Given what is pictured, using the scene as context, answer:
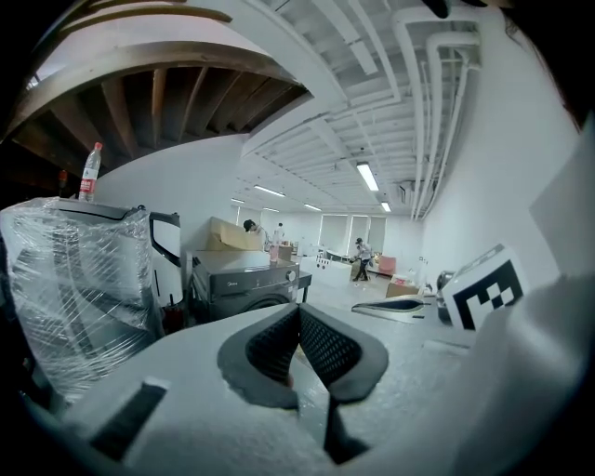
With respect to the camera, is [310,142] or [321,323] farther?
[310,142]

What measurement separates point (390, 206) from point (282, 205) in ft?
13.653

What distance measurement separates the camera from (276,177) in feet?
12.544

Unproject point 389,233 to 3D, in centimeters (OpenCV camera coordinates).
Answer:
(338.1, -0.8, 465.6)

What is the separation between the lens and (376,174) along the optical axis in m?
2.685

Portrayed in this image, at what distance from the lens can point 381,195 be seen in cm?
383.8

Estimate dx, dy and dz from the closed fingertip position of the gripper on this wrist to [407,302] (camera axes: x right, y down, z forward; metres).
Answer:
(0.137, 0.037, 0.036)

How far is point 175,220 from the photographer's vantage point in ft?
3.509

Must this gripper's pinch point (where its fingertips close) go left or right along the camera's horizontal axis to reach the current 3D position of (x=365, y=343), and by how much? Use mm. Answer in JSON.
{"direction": "right", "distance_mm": 25}

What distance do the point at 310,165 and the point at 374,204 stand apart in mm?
3204

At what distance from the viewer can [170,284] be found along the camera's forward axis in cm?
97.6

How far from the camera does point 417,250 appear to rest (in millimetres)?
3966

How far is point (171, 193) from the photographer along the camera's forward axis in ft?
4.207

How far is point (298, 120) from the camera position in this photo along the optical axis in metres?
1.378

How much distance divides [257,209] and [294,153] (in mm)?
3509

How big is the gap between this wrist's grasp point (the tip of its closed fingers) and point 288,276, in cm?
78.4

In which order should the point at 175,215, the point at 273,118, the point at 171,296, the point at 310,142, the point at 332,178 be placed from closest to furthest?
the point at 171,296 < the point at 175,215 < the point at 273,118 < the point at 310,142 < the point at 332,178

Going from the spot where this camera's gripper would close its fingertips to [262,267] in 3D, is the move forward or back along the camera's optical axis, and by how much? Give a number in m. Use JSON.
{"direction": "forward", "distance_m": 0.661}

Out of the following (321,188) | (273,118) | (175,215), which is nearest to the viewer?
(175,215)

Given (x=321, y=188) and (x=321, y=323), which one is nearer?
(x=321, y=323)

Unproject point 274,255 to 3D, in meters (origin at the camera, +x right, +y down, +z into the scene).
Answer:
(-0.155, 0.145, 0.947)

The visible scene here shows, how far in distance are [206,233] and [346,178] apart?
3.276 metres

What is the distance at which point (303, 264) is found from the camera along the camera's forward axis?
4.456m

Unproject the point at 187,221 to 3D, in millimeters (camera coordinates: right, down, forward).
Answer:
(-1363, -153, 1483)

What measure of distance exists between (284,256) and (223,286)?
4542 mm

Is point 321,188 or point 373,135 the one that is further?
point 321,188

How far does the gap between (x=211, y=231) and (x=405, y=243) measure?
5.605 meters
